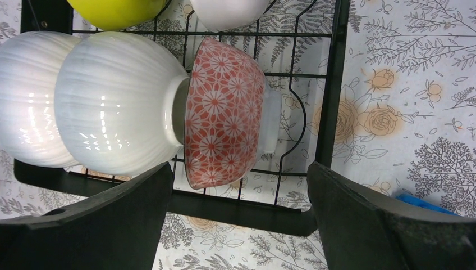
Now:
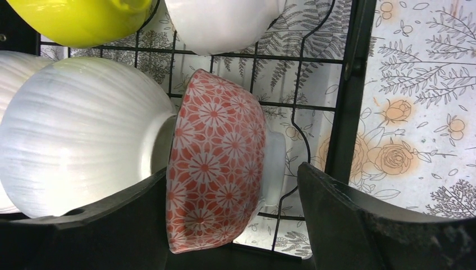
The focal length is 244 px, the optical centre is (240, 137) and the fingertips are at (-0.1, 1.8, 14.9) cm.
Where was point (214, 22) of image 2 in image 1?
out of view
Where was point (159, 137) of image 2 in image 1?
[177, 94]
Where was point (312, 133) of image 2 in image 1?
[308, 102]
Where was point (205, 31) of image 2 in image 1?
[215, 5]
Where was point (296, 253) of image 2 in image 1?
[296, 208]
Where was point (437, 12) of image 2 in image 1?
out of view
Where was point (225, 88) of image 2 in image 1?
[231, 48]
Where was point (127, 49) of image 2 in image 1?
[147, 33]
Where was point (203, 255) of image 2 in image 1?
[213, 206]
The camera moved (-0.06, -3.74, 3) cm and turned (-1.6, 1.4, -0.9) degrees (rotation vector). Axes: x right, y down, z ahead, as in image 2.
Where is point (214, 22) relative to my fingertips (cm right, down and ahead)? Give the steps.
In image 1: out of view, so can't triangulate
Estimated depth ≈ 13.1 cm
Right of the camera = (x - centre x) · depth / focal length = (214 - 240) · 13.1 / 244 = -1.4 cm
Down from the camera = (y - centre y) · depth / focal length = (22 - 137) · 13.1 / 244 = -6.2 cm
Offset = (right, down, depth) - fingertips = (-1.4, -6.2, 13.1) - (-0.1, 1.8, 14.9) = (-1.3, -8.0, -1.8) cm
Would the fingertips close on that exact spot? no
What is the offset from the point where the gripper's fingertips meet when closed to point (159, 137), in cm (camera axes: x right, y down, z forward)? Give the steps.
In image 1: (177, 94)
Lens distortion: small
Corrected for the turn = (177, 94) rotated by (1.6, -1.4, 0.9) degrees = (171, 86)
Parallax in y = 86 - 137 = -51 px
Pixels from centre = 86 - 137 = -51 px
Depth = (focal length · move down - pixels from centre · move ahead) / parallax = (244 · (-3.74) - (-51) · 3) / (-51) = (-912.56 - (-153)) / (-51) = -759.56 / (-51) = 14.9 cm
Right of the camera = (x - centre x) · depth / focal length = (159 - 240) · 14.9 / 244 = -4.9 cm
Down from the camera = (y - centre y) · depth / focal length = (137 - 137) · 14.9 / 244 = 0.0 cm
Offset = (right, down, depth) - fingertips = (-4.9, 0.0, 14.9) - (-0.1, 1.8, 14.9) = (-4.8, -1.8, 0.0) cm
Would the fingertips close on that exact spot? maybe
